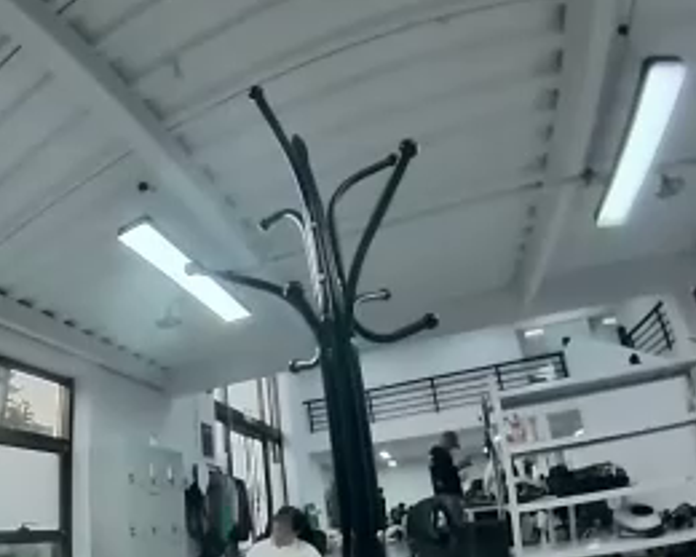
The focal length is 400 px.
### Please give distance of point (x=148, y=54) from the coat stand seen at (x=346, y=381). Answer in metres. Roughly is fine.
They're about 1.7 m apart.

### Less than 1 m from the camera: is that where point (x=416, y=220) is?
nope

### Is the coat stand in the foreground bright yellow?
No, it is not.

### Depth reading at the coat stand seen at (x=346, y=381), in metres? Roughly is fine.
0.5 m or so.

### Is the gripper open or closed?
The gripper is not visible in the photo, so its state cannot be determined.

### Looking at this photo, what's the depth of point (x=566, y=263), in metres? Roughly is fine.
3.6 m from the camera.

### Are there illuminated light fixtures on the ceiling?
Yes, illuminated light fixtures are mounted on the ceiling.

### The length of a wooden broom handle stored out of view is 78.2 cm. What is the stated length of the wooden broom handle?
78.2 cm

